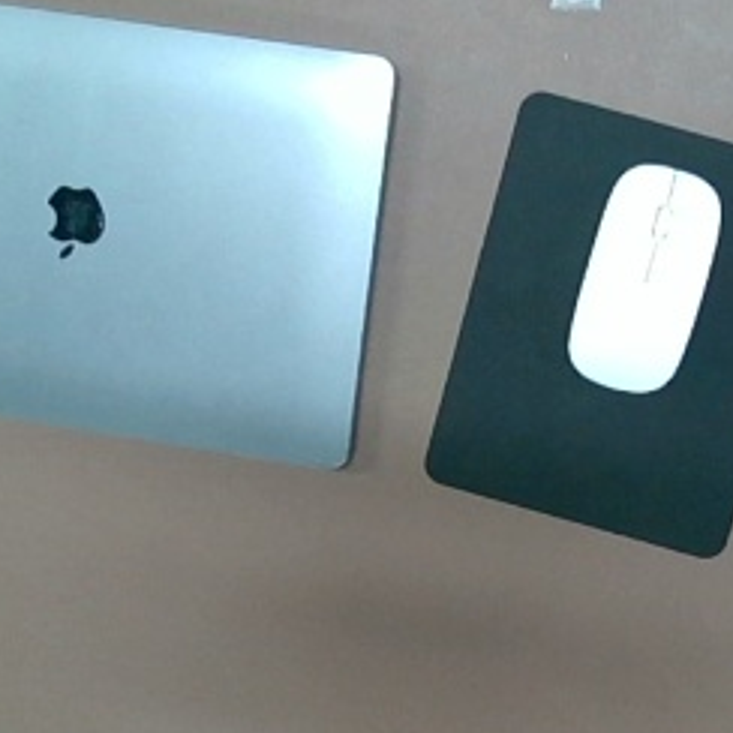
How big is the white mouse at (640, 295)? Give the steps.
True size ≈ 11.4 cm
Opposite edges: (614, 389), (676, 170)
Apparent size = sqrt((676 - 614)^2 + (389 - 170)^2) = 228 px
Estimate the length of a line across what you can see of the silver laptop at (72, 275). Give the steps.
True size ≈ 20.4 cm
Opposite edges: (53, 421), (108, 22)
Apparent size = sqrt((108 - 53)^2 + (421 - 22)^2) = 403 px
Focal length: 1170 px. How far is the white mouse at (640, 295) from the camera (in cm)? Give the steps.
Distance from the camera = focal length * true size / apparent size = 1170 * 11.4 / 228 = 58.5 cm
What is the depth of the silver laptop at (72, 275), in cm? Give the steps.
Distance from the camera = focal length * true size / apparent size = 1170 * 20.4 / 403 = 59.2 cm
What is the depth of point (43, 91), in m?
0.576
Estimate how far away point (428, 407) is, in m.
0.604
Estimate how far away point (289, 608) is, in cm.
62.9
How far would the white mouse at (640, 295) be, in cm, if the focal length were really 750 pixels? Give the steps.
Distance from the camera = focal length * true size / apparent size = 750 * 11.4 / 228 = 37.5 cm
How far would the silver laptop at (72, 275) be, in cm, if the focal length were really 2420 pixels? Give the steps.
Distance from the camera = focal length * true size / apparent size = 2420 * 20.4 / 403 = 122.5 cm
